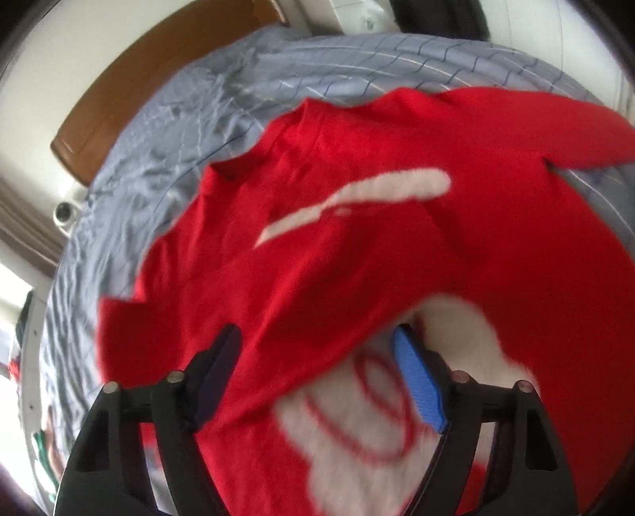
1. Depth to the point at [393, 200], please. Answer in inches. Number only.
5.4
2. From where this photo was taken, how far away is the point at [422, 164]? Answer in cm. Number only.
13.9
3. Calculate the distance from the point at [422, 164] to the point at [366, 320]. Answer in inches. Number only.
4.2
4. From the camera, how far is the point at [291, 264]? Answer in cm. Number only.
13.4
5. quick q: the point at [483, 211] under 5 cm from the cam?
no
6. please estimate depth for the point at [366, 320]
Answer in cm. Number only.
10.6
